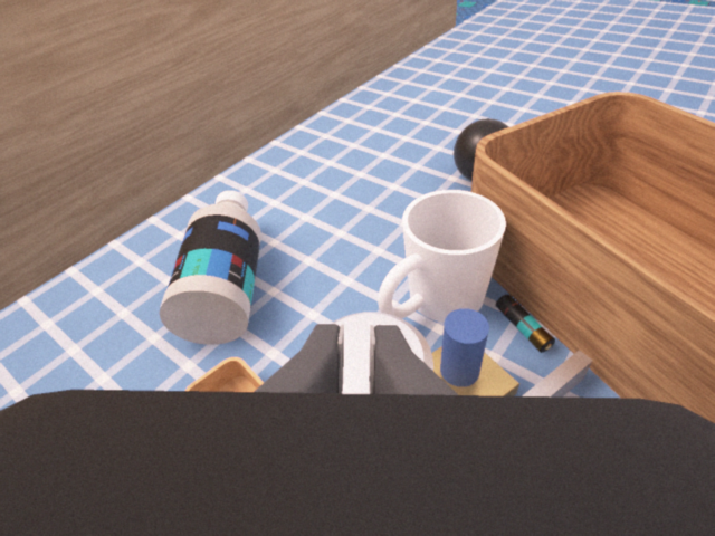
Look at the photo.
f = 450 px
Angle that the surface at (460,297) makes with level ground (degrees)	86 deg
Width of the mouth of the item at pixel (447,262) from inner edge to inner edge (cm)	6.5 centimeters
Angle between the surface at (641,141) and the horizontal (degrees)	90 deg
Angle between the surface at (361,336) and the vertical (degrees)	90 deg
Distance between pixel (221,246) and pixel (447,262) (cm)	17.2 centimeters
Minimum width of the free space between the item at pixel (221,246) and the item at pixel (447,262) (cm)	9.9 centimeters
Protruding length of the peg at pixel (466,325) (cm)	4.9 centimeters
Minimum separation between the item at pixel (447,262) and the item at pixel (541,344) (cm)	1.0 centimeters
